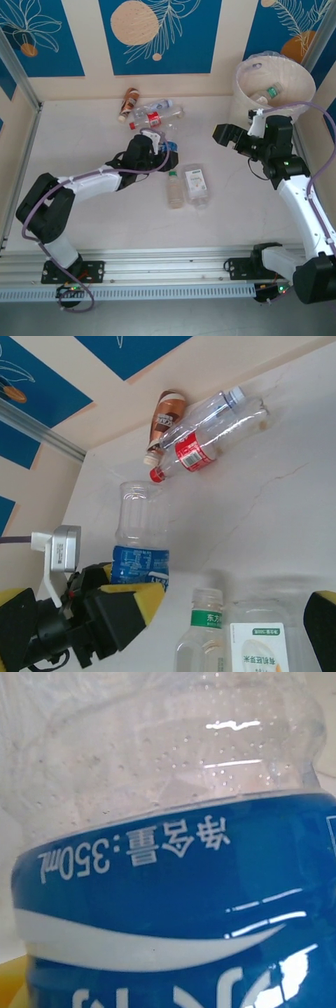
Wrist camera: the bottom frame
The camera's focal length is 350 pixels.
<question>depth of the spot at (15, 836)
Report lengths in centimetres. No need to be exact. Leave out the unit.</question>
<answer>21</answer>
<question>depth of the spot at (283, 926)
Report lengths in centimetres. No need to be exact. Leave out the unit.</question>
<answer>6</answer>
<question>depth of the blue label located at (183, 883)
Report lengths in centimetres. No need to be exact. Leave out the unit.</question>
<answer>6</answer>
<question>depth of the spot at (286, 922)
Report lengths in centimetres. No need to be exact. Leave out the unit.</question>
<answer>6</answer>
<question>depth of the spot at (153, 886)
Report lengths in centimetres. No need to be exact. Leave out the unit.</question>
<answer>6</answer>
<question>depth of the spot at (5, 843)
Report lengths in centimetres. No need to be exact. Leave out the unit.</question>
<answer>20</answer>
